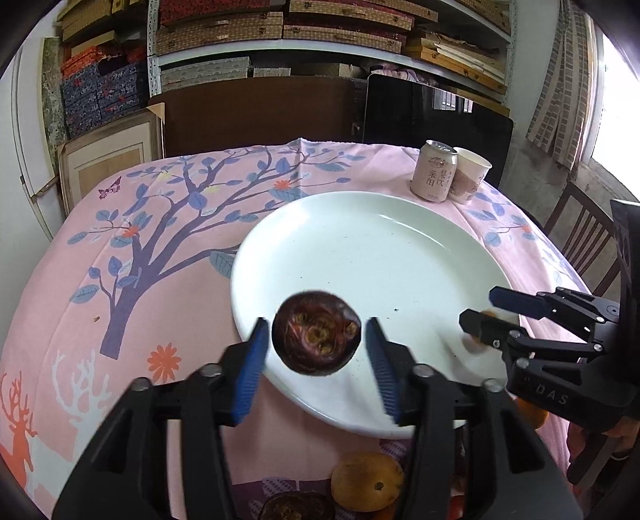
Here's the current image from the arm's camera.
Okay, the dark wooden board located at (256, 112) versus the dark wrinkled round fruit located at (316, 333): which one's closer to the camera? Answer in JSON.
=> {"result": "dark wrinkled round fruit"}
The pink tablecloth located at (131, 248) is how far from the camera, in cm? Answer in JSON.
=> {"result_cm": 23.5}
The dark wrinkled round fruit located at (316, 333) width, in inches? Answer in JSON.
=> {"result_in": 1.6}
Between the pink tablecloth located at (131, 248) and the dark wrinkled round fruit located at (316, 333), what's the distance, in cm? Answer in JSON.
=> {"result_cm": 26.2}
